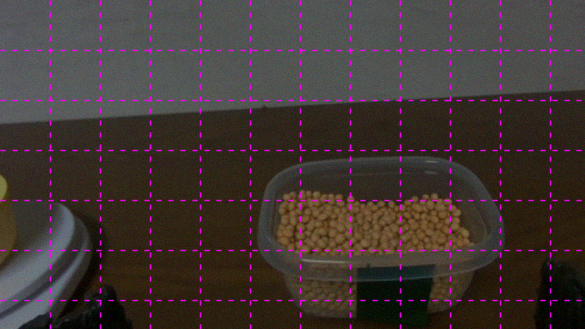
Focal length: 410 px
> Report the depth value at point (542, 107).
0.559 m
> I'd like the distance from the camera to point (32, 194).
0.466 m
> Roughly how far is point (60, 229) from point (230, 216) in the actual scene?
0.142 m
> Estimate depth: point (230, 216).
0.405 m
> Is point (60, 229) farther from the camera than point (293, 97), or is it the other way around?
point (293, 97)
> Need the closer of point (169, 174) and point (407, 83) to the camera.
point (169, 174)
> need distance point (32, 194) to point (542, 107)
0.653 m
